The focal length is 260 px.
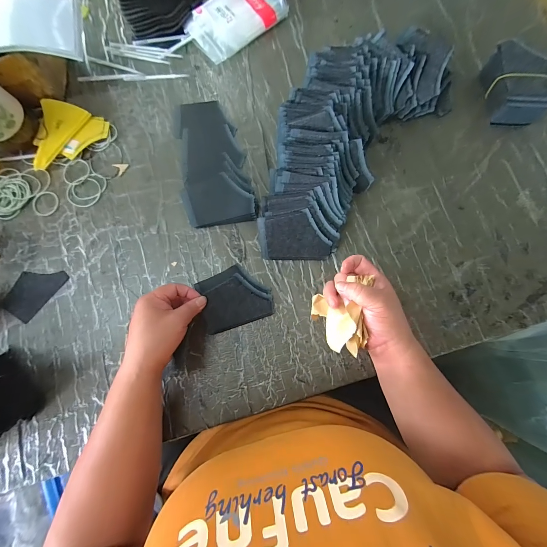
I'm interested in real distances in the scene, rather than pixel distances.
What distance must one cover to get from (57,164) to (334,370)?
54.5 centimetres

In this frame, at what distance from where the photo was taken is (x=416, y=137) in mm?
430

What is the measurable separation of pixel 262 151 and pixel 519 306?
450 millimetres

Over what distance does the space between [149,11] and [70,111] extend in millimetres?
236

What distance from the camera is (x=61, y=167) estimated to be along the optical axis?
1.380 ft

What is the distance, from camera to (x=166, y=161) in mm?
429

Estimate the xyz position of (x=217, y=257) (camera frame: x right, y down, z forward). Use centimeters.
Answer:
(-8.7, -2.5, 40.1)

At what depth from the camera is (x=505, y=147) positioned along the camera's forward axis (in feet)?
1.367

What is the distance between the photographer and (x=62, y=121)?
428mm

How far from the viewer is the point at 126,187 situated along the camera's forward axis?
42.2 cm

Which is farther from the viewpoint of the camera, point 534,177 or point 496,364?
point 496,364

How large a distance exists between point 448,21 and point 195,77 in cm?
44.7

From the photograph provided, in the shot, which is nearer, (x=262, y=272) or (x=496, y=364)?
(x=262, y=272)

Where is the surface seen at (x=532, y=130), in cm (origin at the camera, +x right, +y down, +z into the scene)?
(40.9, -22.7, 41.8)

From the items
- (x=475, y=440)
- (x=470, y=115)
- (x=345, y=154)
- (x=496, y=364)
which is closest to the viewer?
(x=475, y=440)

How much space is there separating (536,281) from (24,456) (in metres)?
0.757

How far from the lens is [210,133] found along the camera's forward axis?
0.435 meters

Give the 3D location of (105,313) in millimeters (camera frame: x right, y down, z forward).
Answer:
(-252, 60, 386)

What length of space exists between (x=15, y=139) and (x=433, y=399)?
70.8 cm

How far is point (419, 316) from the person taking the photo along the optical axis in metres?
0.378

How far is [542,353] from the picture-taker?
0.552m

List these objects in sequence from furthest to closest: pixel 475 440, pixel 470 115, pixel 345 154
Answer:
pixel 470 115 > pixel 345 154 > pixel 475 440

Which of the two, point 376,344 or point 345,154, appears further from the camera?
point 345,154
